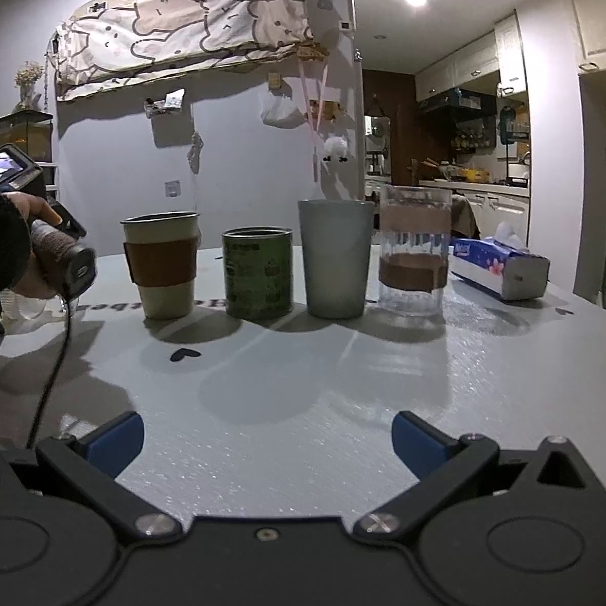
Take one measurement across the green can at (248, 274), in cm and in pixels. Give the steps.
Physical span: about 6.8 cm
Edges: (224, 275), (292, 273)
Apparent span = sqrt((292 - 224)^2 + (275 - 273)^2) = 68 px
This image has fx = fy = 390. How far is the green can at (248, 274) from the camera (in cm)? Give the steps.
Distance = focal length * physical span / apparent span = 390 * 6.8 / 68 = 39.0 cm
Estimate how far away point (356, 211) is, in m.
0.330
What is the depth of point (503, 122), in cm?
222.8
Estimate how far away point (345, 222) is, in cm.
33.4
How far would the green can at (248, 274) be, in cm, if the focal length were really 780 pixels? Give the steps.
Distance = focal length * physical span / apparent span = 780 * 6.8 / 68 = 78.0 cm
